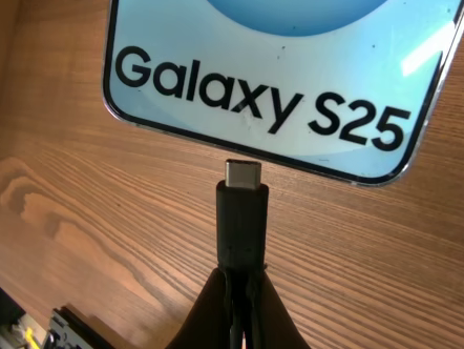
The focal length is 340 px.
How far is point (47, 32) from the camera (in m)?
0.656
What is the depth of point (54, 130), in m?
0.599
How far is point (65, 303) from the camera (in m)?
0.523
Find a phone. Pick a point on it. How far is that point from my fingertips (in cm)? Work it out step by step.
Where the fingertips would meet: at (239, 284), depth ≈ 9.5 cm
Phone: at (279, 65), depth ≈ 6.9 cm
Ahead = object depth - fingertip depth = 6.9 - 9.5 = -2.6 cm
Right of the fingertips ≈ 0.8 cm
Down from the fingertips ≈ -5.4 cm
Distance = √(ahead² + right² + down²) = √((-2.6)² + 0.8² + (-5.4)²) = 6.0 cm
